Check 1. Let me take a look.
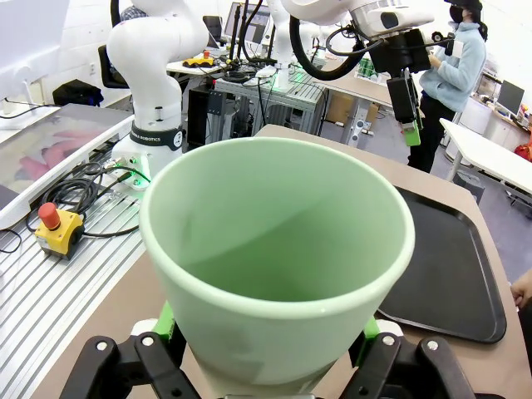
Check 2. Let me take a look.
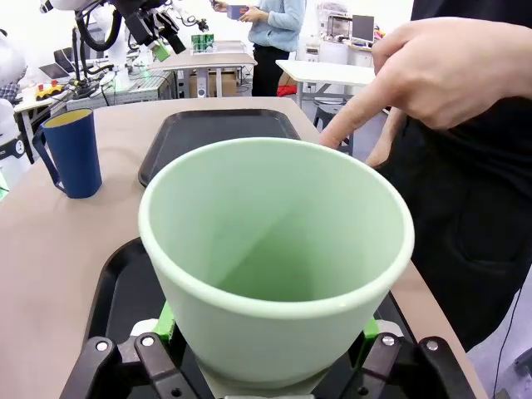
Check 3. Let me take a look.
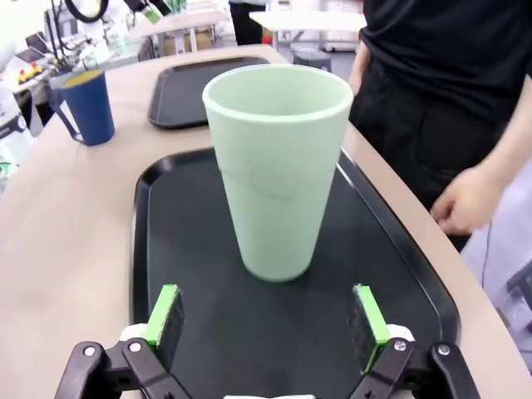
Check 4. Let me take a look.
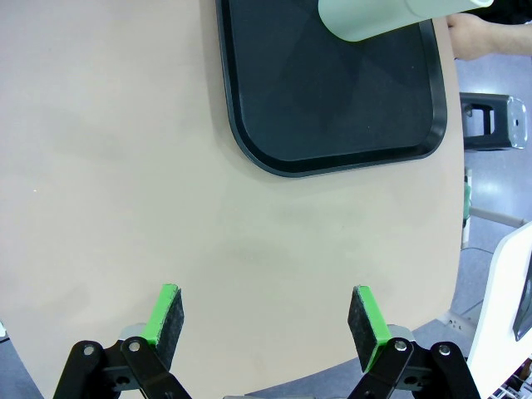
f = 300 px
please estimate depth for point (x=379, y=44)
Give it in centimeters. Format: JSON {"value_cm": 28.4}
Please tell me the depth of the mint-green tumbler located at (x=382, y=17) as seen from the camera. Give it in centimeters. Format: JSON {"value_cm": 20.0}
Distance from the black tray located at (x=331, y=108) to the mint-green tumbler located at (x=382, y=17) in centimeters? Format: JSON {"value_cm": 10.5}
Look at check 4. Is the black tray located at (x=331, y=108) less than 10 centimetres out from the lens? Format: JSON {"value": false}
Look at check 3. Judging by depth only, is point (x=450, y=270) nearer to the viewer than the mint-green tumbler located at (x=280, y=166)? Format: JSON {"value": false}
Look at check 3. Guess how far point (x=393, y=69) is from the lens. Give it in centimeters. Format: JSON {"value_cm": 40.8}
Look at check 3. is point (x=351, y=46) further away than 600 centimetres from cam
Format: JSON {"value": false}
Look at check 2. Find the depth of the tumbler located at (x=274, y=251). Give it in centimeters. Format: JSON {"value_cm": 13.9}
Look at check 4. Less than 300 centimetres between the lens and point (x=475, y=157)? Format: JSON {"value": true}
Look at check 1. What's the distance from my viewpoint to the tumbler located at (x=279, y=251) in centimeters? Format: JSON {"value_cm": 13.9}
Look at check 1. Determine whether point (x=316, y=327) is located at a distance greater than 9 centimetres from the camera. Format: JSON {"value": false}
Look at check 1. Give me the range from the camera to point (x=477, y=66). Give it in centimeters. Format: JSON {"value_cm": 127.2}
